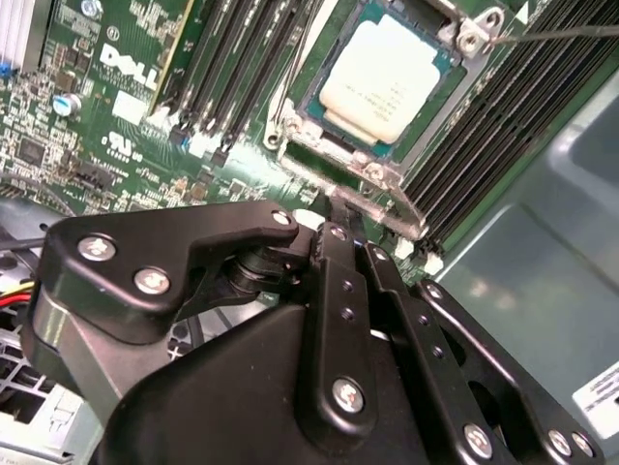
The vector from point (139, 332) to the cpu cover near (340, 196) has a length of 0.107 metres.
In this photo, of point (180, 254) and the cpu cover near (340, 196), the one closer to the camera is point (180, 254).
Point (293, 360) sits 0.073 metres from the camera.
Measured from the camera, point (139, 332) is 0.066 metres away.
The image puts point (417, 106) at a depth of 0.172 metres.
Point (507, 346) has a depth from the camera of 0.162 metres.
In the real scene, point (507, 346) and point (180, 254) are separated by 0.146 metres, point to point.
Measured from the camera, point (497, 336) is 0.169 metres away.
